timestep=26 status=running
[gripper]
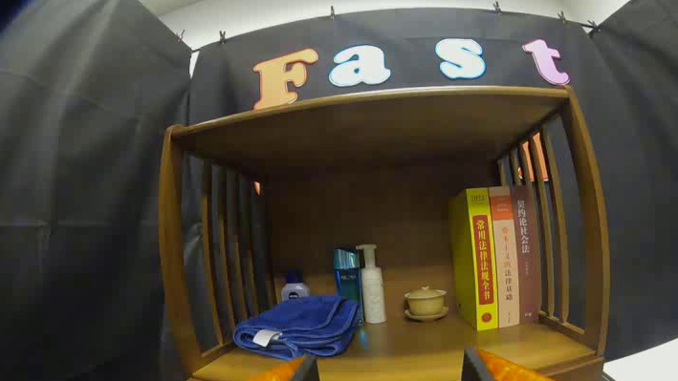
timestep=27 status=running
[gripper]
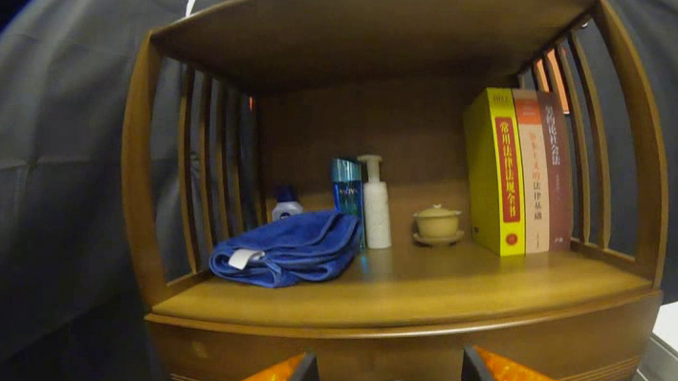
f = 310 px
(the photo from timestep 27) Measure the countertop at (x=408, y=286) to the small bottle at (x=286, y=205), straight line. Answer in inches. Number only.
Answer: 15.7
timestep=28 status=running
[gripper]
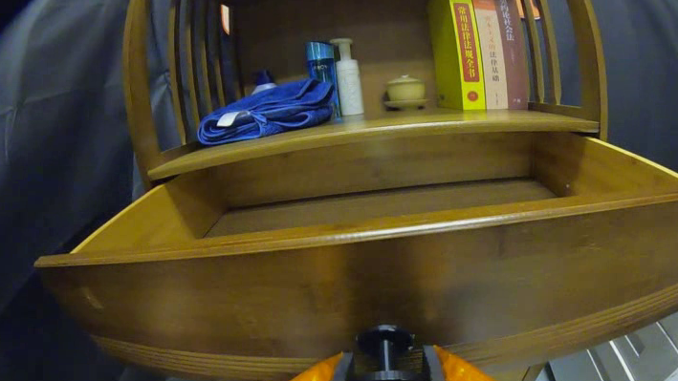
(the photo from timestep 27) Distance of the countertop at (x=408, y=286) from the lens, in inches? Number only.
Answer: 13.0
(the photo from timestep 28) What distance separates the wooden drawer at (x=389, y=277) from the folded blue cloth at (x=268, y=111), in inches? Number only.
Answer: 14.5
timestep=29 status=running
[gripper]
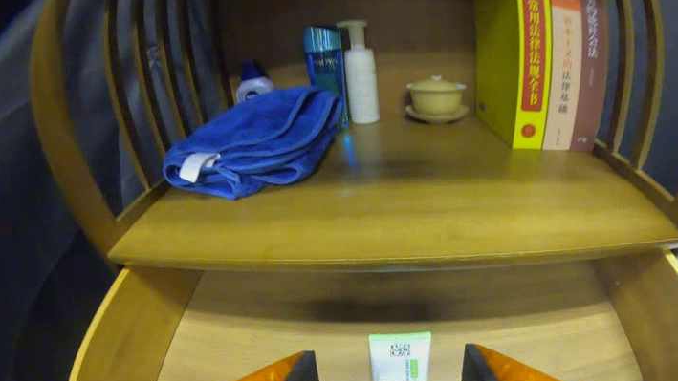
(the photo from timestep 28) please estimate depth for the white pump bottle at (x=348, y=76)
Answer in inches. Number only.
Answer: 26.2
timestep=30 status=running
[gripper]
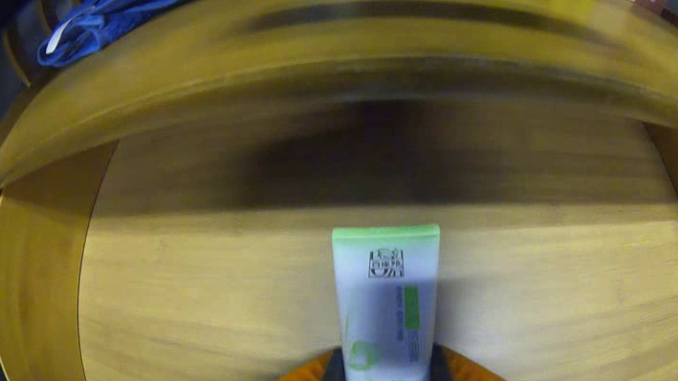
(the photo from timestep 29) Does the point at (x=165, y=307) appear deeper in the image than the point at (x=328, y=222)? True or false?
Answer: True.
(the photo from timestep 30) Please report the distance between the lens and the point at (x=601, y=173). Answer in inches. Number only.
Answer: 6.9
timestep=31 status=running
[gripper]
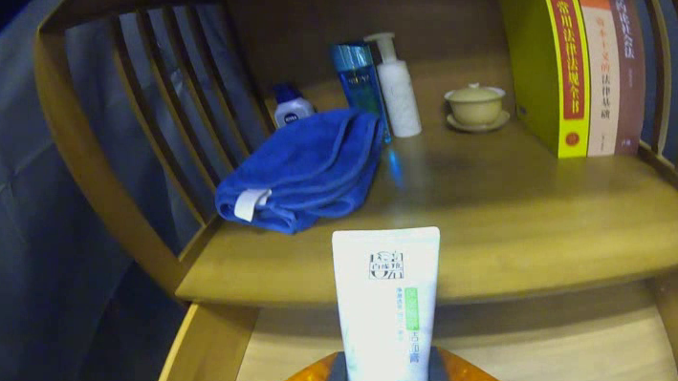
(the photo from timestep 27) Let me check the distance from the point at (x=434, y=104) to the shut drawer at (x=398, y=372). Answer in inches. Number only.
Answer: 24.7
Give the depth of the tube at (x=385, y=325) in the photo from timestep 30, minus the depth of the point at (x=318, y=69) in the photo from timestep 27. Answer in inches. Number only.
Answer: -19.0
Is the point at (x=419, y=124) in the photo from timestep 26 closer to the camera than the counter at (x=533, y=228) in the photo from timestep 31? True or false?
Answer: False.
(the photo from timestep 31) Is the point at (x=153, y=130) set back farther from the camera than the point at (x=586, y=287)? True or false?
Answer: True.
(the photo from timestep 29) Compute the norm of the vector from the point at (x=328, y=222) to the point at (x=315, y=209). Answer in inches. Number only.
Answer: 1.1
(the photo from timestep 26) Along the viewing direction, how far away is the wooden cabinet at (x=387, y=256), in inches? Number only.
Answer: 29.5
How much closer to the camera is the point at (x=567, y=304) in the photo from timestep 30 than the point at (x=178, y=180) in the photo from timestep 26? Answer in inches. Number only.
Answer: 12.3
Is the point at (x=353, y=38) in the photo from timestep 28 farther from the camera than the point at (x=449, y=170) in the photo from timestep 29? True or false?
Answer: True.
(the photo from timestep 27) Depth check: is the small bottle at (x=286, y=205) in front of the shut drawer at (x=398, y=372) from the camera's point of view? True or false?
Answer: False.
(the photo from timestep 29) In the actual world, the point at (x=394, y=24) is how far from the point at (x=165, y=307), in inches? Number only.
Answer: 24.0
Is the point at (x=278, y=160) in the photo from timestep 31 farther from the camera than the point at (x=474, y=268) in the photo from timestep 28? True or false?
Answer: True.
